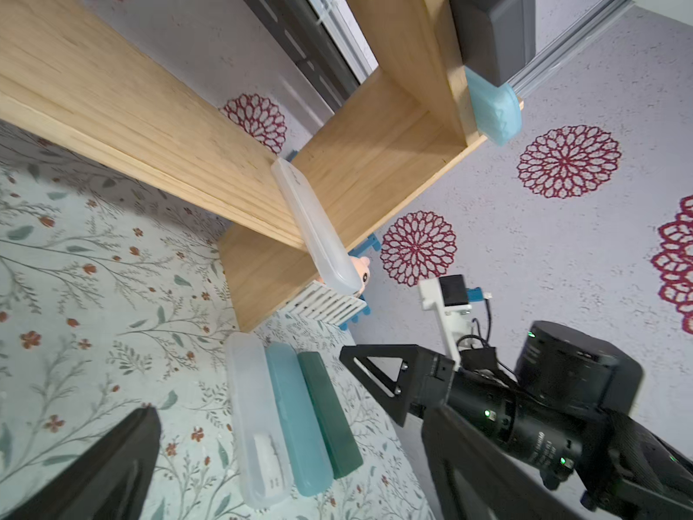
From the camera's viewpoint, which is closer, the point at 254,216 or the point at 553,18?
the point at 254,216

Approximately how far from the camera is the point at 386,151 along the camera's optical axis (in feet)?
1.336

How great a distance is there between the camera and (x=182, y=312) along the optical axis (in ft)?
1.287

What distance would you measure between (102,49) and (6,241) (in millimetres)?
211

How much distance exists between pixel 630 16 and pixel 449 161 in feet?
2.403

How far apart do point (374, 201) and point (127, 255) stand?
35.1 cm

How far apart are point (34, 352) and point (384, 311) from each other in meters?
0.765

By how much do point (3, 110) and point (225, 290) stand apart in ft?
1.260

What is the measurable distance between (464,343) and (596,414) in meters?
0.105

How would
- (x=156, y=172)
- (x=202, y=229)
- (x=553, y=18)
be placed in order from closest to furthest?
1. (x=156, y=172)
2. (x=202, y=229)
3. (x=553, y=18)

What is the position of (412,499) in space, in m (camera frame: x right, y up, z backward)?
(0.127, -0.454, -0.621)

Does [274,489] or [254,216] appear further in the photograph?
[274,489]

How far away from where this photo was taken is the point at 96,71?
8.22 inches

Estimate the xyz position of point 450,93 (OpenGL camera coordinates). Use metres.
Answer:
(0.092, 0.144, -0.286)

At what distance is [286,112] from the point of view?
0.599m

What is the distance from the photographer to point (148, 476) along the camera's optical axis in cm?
8.1

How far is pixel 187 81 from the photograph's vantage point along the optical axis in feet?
1.544

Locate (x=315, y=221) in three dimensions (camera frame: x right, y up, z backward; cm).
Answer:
(-4.3, 4.7, -37.5)

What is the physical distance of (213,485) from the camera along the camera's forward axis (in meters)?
0.307

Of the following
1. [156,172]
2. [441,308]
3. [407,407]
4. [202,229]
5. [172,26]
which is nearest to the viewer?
[156,172]

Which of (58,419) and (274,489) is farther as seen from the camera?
(274,489)

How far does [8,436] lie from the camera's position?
0.190 meters

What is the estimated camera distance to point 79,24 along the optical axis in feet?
0.746
